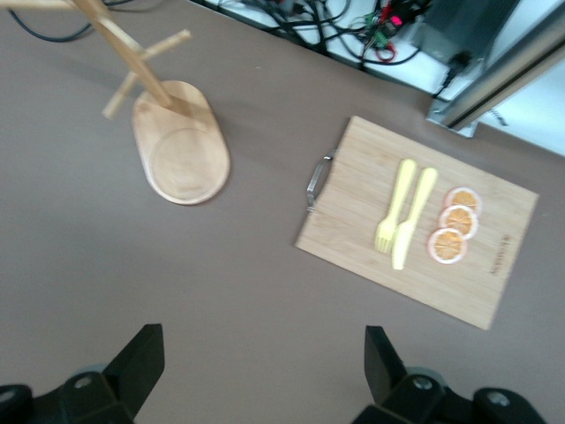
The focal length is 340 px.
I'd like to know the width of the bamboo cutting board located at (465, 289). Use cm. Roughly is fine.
The bamboo cutting board located at (465, 289): about 33 cm.
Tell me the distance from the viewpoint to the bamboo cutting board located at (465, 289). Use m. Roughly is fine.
Somewhere near 0.54 m.
